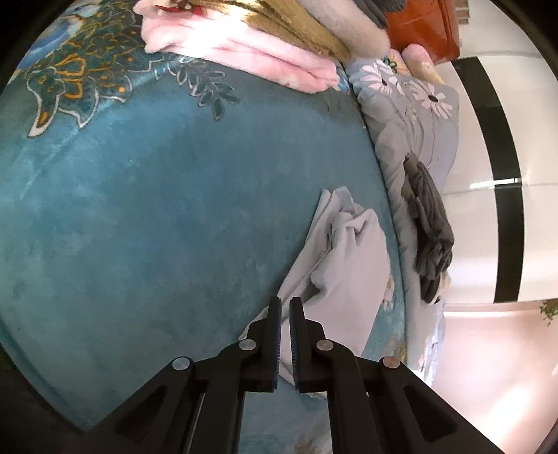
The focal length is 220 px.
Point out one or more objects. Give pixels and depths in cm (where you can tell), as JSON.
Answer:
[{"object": "teal patterned blanket", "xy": [157, 210], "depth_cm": 14.3}, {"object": "pale grey garment", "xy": [349, 265]}]

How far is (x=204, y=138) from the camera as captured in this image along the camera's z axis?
172 mm

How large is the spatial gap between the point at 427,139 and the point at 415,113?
0.424ft

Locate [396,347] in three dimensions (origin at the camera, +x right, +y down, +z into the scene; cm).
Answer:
(34.4, 31.2, 49.3)

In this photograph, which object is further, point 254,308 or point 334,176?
point 334,176

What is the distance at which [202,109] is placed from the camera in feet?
0.554

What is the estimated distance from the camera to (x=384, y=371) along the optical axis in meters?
0.058

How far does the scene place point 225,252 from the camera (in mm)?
183

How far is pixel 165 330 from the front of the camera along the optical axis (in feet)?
0.449

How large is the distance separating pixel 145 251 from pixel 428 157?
1060mm

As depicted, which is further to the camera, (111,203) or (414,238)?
(414,238)

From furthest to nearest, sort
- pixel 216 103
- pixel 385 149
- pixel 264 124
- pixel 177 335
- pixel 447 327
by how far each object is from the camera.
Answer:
pixel 447 327 > pixel 385 149 > pixel 264 124 > pixel 216 103 > pixel 177 335

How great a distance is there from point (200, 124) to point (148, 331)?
0.604 feet

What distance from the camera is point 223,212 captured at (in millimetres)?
184

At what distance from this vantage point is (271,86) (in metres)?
0.236

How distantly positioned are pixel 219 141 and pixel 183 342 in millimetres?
183

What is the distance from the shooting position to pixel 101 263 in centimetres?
10.9

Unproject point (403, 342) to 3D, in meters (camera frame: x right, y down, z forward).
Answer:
(0.409, 0.330, 0.546)
